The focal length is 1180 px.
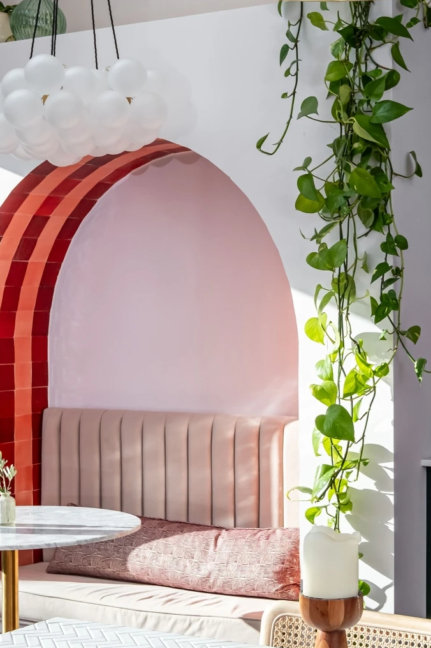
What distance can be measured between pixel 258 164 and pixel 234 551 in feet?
4.56

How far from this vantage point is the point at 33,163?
174 inches

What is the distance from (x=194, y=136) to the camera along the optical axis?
3.97 metres

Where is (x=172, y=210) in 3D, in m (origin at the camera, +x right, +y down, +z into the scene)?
(-0.18, -0.48, 5.02)

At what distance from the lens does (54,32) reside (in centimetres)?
430

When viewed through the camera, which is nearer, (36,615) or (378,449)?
(378,449)

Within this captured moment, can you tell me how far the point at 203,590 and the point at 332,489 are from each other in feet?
2.92

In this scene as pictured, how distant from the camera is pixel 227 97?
3910 mm

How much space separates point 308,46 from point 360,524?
4.92ft

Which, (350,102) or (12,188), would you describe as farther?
(12,188)

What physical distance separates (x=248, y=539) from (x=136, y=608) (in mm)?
482

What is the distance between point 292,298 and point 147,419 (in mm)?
962

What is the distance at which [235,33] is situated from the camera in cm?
389

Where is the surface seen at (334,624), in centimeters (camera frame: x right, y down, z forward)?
(18, 44, 172)

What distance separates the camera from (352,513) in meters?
3.64

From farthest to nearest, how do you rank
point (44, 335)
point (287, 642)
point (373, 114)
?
point (44, 335) > point (373, 114) > point (287, 642)

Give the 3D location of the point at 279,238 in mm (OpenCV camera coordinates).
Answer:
(205, -272, 3762)

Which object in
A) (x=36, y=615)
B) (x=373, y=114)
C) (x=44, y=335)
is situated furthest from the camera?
(x=44, y=335)

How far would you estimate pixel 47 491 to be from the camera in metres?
5.04

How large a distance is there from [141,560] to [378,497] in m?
1.18

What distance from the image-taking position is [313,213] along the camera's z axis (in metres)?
3.63

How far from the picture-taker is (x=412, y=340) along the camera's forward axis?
139 inches
